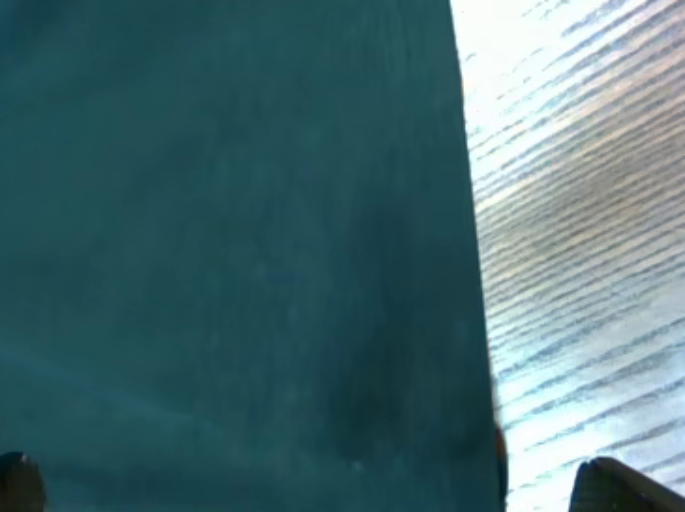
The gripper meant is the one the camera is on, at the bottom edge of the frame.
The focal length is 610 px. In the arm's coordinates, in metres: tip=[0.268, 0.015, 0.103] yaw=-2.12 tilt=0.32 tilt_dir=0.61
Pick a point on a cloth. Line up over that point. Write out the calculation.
Cloth: pixel (96, 246)
Spot straight below the gripper: (410, 274)
Gap right in the picture ≈ -0.120 m
Gap up in the picture ≈ -0.002 m
Picture right, in the arm's axes = (cos(yaw), sin(yaw)) = (cos(-2.12), sin(-2.12)) = (-0.522, -0.853)
Picture up, in the arm's axes = (-sin(yaw), cos(yaw)) = (0.853, -0.522)
Move = gap right · picture right + gap up · picture up = -0.120 · (-0.522, -0.853) + (-0.002) · (0.853, -0.522) = (0.061, 0.103) m
Target = tip + move = (0.268, 0.015) + (0.061, 0.103) = (0.329, 0.118) m
Length of the move = √(0.061² + 0.103²) = 0.120 m
Already lined up (within 0.02 m)? 0.120 ≥ 0.02, so no
